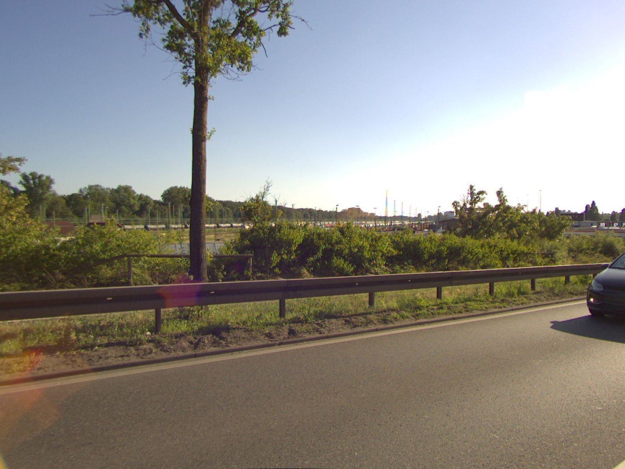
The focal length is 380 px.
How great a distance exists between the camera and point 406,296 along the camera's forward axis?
28.6ft

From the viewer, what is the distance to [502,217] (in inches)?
966

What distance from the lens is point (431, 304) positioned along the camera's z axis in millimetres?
7711

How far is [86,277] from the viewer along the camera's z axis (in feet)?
26.8

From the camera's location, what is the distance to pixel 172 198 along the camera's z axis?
5.95 m

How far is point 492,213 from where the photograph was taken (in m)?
21.5

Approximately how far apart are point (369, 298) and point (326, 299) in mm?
826

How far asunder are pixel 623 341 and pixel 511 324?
1.52m

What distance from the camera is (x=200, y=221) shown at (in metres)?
6.18

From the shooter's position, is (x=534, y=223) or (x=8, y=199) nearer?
(x=8, y=199)

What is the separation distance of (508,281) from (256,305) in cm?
758

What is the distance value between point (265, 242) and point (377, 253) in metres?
4.08

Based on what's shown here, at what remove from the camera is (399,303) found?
7.45 metres

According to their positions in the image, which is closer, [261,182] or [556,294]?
[556,294]

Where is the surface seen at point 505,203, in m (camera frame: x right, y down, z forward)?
(10.29, -1.59, 21.23)

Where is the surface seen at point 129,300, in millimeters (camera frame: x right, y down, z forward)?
(-2295, 794, 4692)

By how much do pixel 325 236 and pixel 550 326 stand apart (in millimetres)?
6557

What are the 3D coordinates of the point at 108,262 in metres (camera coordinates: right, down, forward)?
(-4.95, 0.64, 9.06)

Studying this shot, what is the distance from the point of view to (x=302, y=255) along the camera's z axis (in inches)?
468

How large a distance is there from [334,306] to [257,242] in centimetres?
477

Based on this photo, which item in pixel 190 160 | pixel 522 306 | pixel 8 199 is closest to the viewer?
pixel 190 160

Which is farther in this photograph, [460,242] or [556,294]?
[460,242]

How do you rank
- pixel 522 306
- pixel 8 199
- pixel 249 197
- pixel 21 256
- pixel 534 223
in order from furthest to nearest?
pixel 534 223, pixel 249 197, pixel 8 199, pixel 522 306, pixel 21 256
